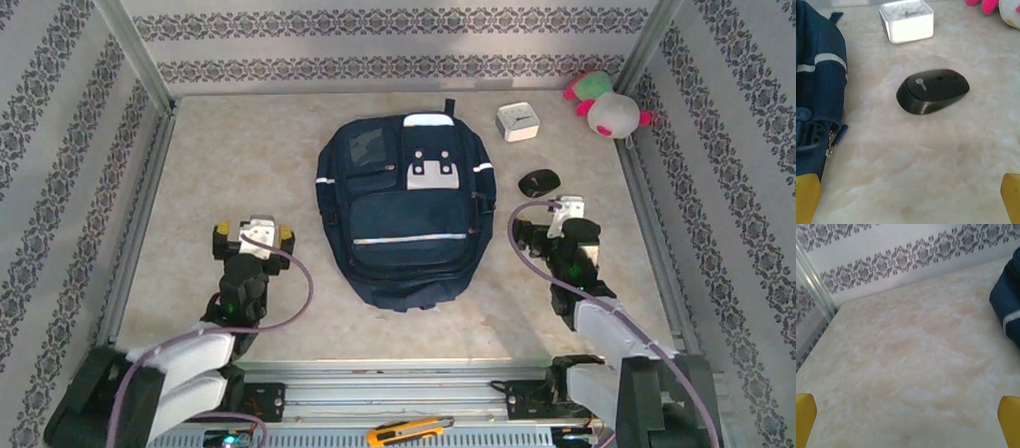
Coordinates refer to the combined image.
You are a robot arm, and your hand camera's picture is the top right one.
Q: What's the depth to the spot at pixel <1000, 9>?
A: 33.5 centimeters
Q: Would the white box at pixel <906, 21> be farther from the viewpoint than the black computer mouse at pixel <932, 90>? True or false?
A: true
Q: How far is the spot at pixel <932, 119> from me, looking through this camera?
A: 23.1 centimeters
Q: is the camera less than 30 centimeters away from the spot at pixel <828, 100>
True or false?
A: true
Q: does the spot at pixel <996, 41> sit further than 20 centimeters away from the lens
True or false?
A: true
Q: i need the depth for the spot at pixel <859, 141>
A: 21.6 centimeters
